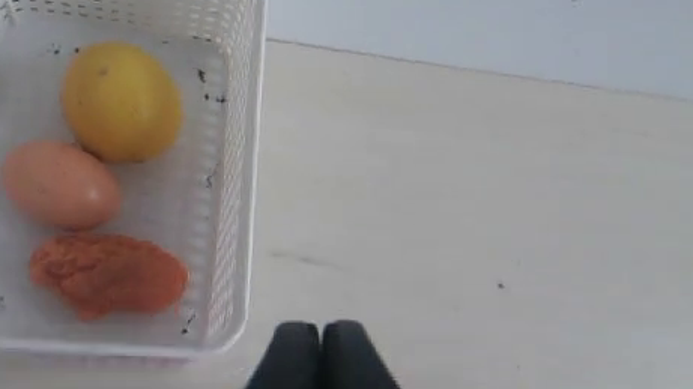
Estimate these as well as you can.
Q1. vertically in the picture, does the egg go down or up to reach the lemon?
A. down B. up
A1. B

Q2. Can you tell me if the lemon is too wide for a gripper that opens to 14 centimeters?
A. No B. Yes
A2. A

